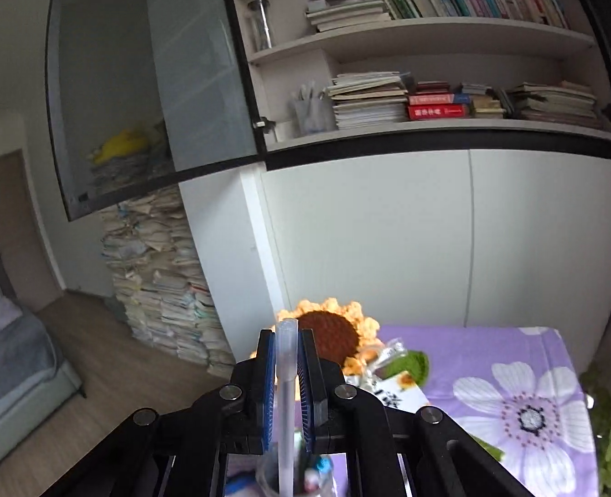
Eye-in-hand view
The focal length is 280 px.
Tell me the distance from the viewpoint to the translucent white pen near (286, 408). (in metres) Around 0.114 metres
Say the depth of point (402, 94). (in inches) Around 22.5 inches
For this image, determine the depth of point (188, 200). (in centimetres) Around 76.8 centimetres
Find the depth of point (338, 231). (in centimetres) Around 70.4 centimetres
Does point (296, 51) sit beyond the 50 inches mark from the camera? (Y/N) N
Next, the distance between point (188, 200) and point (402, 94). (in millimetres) Around 650 millimetres
